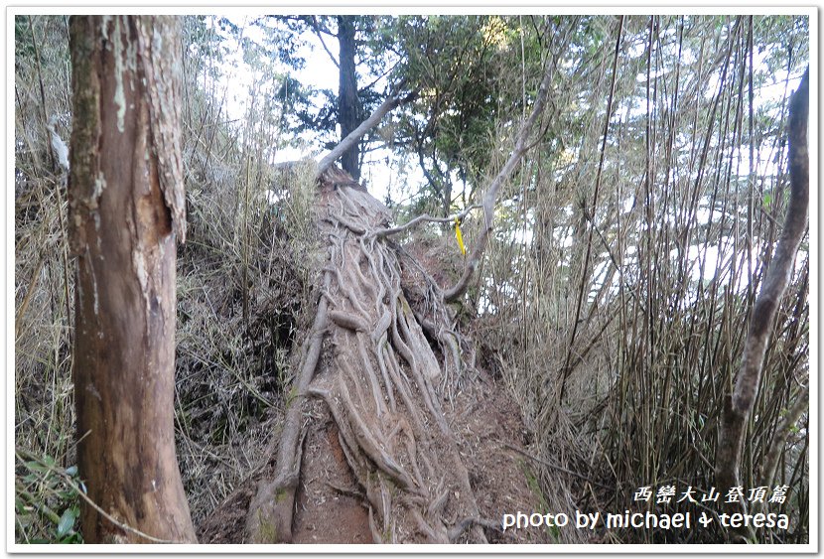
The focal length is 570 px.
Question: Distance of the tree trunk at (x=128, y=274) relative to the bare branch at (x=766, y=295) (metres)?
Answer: 2.03 m

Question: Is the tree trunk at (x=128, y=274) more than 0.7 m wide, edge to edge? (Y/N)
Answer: N

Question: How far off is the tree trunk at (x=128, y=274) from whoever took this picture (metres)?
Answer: 1.75 m

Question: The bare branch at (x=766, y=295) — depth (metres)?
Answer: 1.87 m

